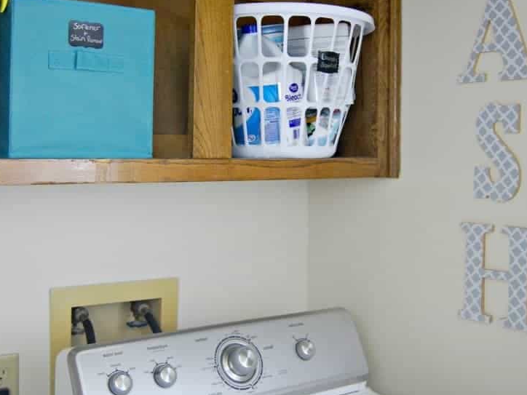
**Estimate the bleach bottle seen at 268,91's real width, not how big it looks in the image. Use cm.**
13.1 cm

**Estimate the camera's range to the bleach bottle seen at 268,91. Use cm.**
218.6 cm

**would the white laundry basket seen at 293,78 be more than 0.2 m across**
yes

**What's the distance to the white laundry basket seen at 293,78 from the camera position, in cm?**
220.1 cm

